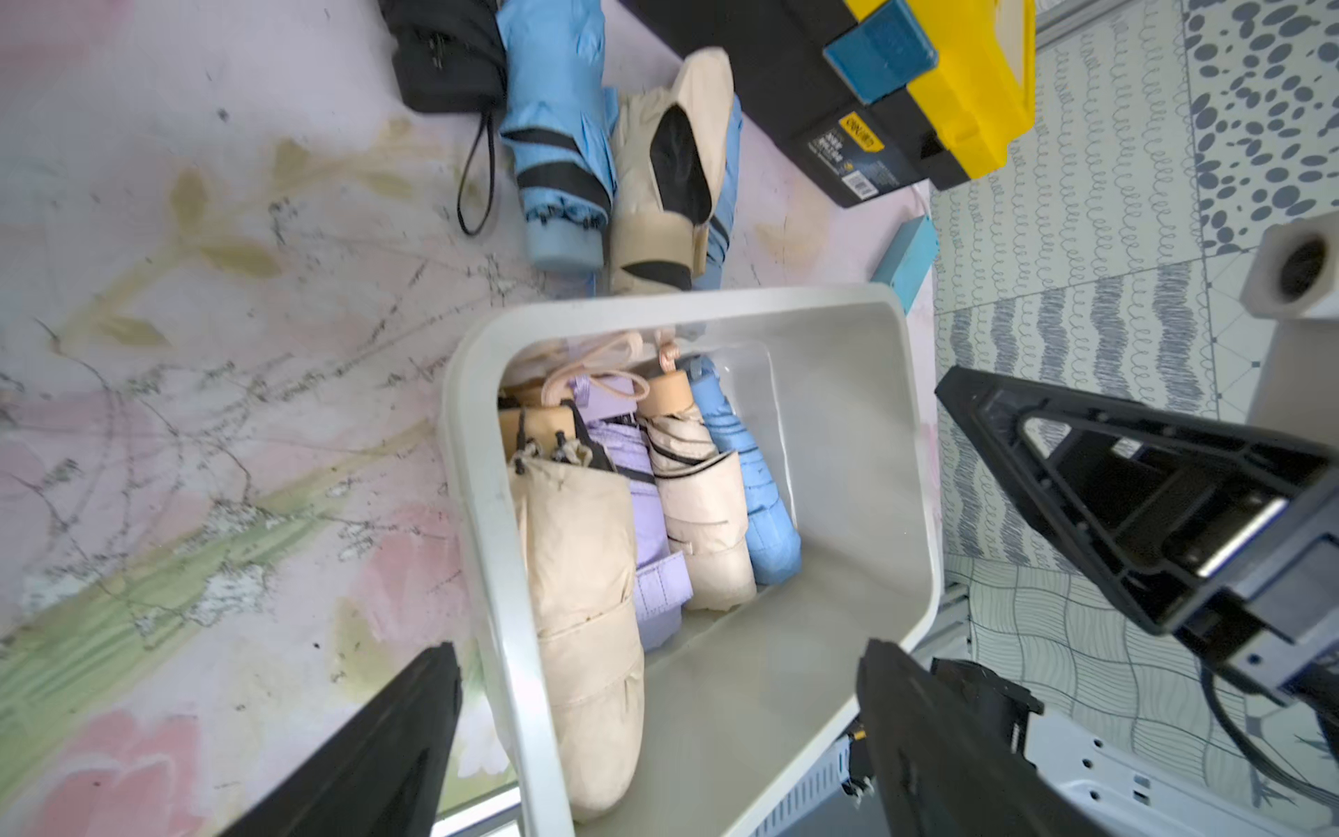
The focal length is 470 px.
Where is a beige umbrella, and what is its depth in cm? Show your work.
Location: (580, 579)
Endpoints: (563, 442), (621, 798)
Size in the image = √((621 - 563)² + (798 - 442)²) = 361 px
Actual size ≈ 14.7 cm
Distance = focal length · actual size / size in the image = 470 · 14.7 / 361 = 19.1 cm
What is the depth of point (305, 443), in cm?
23.2
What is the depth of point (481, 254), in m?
0.289
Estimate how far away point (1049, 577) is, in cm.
63.1
